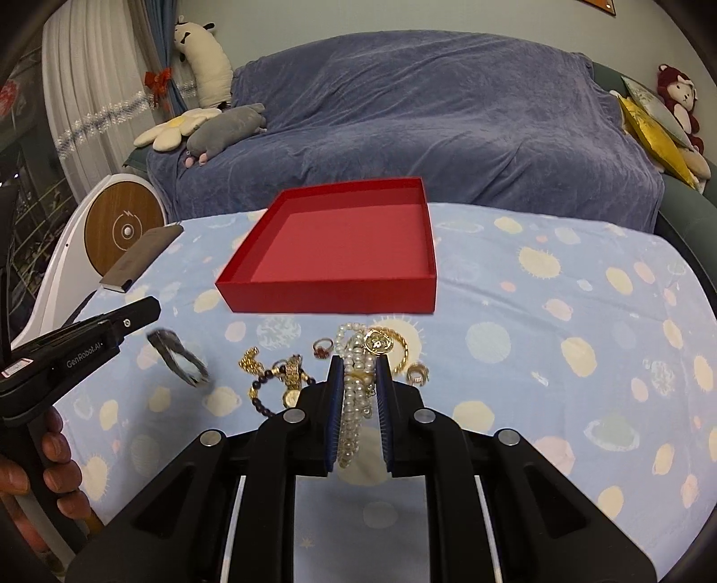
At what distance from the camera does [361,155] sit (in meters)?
0.801

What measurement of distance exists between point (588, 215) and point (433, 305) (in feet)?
2.733

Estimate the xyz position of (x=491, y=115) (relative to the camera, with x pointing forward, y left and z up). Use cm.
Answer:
(84.4, -52.9, 69.8)

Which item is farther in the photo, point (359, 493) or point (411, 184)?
point (411, 184)

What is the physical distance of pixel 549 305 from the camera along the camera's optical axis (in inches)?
10.03

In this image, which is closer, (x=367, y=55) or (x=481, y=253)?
(x=481, y=253)

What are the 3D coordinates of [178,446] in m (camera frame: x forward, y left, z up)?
(0.193, 0.175, -0.150)

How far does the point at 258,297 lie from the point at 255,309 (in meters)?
0.024

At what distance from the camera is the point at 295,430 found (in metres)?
0.070

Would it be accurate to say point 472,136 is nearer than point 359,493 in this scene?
No

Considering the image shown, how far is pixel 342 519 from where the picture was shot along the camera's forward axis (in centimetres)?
14.7

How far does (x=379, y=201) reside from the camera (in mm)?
441

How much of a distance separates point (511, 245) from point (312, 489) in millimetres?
365

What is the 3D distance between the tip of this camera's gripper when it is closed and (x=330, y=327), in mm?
154

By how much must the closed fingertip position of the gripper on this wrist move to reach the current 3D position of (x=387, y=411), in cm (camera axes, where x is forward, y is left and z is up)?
(-4.6, -0.8, -0.2)

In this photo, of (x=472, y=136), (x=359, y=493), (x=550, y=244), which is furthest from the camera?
(x=472, y=136)

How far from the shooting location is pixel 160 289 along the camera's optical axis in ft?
1.249

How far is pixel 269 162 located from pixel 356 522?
102.4cm

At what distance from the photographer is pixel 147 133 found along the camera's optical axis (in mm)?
913

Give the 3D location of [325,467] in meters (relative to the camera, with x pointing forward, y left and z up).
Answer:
(0.063, 0.009, -0.048)

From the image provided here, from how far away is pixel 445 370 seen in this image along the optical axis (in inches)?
8.92

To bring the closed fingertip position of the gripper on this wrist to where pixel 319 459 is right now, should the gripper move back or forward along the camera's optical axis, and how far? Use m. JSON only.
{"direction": "back", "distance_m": 0.066}

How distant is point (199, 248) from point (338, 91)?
3.381ft

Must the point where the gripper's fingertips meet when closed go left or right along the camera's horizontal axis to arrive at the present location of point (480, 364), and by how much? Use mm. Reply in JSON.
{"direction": "right", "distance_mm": 108}

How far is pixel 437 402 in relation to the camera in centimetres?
20.7

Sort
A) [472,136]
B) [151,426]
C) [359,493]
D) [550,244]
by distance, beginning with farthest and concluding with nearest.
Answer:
1. [472,136]
2. [550,244]
3. [151,426]
4. [359,493]

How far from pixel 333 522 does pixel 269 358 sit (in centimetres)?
16.8
